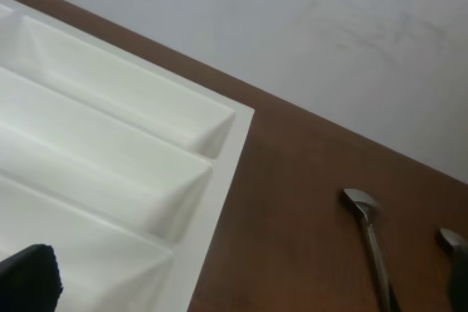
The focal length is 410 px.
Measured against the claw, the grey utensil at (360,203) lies right.
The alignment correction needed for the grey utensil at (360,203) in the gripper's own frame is 121 millimetres right and 205 millimetres down.
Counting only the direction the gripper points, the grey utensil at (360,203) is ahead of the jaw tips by 300 millimetres.
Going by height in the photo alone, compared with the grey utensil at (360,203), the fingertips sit lower.
